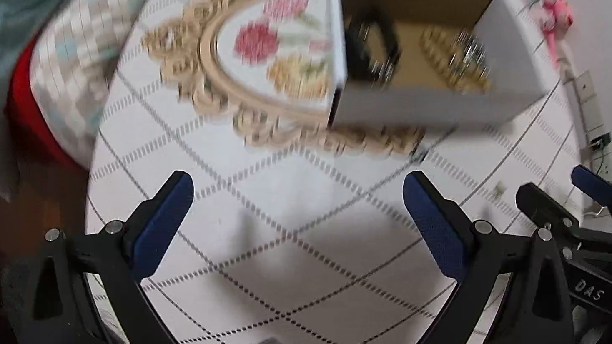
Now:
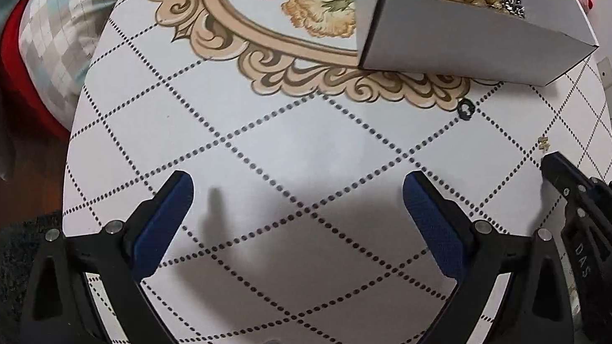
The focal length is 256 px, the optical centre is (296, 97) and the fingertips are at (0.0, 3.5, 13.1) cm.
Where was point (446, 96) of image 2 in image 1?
[403, 142]
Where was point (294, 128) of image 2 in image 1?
[279, 174]
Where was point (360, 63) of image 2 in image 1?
[329, 123]
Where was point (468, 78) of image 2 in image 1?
[423, 126]
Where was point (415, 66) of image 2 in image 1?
[375, 122]
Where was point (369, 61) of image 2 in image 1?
[336, 121]
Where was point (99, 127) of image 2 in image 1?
[118, 169]
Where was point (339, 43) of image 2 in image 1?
[313, 105]
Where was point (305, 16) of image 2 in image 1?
[286, 81]
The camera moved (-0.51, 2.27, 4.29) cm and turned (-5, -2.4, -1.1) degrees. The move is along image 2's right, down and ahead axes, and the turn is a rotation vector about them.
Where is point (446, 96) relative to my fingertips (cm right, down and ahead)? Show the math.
Match in image 1: (403, 142)
Lens distortion: too large to triangulate
Depth by eye ≈ 14.5 cm
Right of the camera ≈ 9.7 cm
Down from the camera ≈ -0.1 cm
From the fingertips = (right, down, depth) − fingertips = (9.7, -0.1, 14.5) − (0.0, 3.5, 13.1) = (9.7, -3.6, 1.4) cm
Between the fingers? no
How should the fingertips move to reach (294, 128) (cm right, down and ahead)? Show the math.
Match in image 1: (279, 174)
Lens distortion: too large to triangulate
Depth by eye ≈ 14.4 cm
Right of the camera = (x − centre x) × depth ÷ focal length = (294 − 296) × 14.4 ÷ 256 = -0.1 cm
Down from the camera = (y − centre y) × depth ÷ focal length = (128 − 97) × 14.4 ÷ 256 = 1.7 cm
From the fingertips = (right, down, depth) − fingertips = (-0.1, 1.7, 14.4) − (0.0, 3.5, 13.1) = (-0.1, -1.8, 1.3) cm
Between the fingers? no
